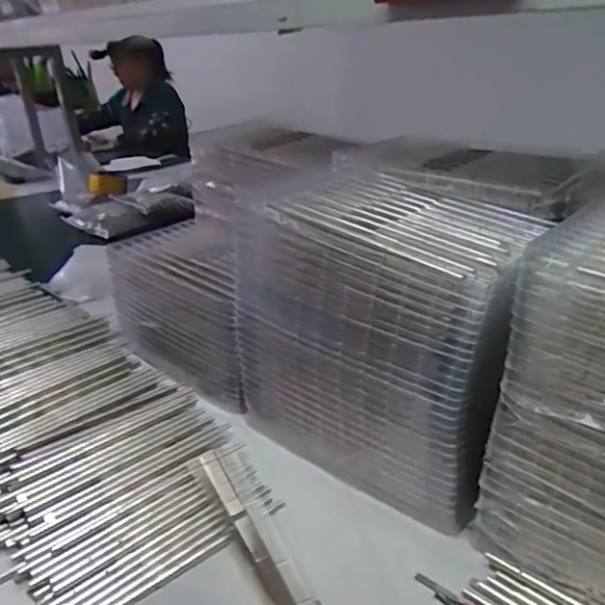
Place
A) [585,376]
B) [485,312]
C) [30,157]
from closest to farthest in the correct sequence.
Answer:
[585,376]
[485,312]
[30,157]

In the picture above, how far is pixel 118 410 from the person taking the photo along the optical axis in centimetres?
67.0

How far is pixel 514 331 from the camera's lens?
16.68 inches

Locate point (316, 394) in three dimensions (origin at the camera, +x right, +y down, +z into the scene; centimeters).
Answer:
(1.5, 10.0, 60.0)

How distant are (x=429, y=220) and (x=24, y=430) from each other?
1.644 ft

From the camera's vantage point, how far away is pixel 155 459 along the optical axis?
607mm

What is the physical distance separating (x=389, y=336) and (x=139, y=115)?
2252 millimetres

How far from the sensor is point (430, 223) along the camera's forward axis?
20.69 inches

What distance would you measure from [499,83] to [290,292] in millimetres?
511

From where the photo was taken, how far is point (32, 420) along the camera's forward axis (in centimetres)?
64.1

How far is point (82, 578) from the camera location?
48.6cm

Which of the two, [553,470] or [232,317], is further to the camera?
[232,317]

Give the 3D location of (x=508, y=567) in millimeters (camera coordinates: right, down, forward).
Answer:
(176, 227, 475)

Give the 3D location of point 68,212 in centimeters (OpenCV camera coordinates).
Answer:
(-63.0, -24.3, 149.3)

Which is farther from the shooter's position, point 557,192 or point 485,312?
point 557,192

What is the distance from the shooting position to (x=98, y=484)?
57.3 centimetres

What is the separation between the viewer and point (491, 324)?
0.434 metres

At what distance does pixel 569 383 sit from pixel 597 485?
0.079m

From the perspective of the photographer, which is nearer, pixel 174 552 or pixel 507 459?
pixel 507 459

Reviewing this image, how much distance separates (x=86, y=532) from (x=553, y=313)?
45.7cm

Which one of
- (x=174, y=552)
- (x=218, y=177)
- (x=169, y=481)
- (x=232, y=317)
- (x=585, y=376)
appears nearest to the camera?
(x=585, y=376)

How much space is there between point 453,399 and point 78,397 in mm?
457

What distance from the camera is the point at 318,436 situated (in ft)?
2.025
